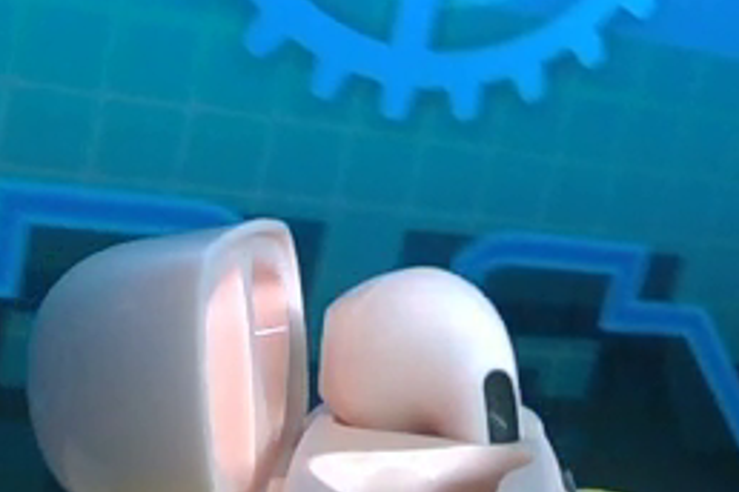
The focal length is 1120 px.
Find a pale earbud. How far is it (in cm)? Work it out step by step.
Location: (419, 358)
Opposite edges: (322, 354), (514, 354)
Size in the image = 514 - 322 = 192 px
Real size: about 1.6 cm
Depth = focal length * real size / size in the image = 1120 * 1.6 / 192 = 9.3 cm
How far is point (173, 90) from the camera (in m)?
0.466
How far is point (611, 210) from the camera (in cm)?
58.3
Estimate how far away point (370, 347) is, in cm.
9.0
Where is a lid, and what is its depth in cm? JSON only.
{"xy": [170, 338], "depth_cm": 6.8}
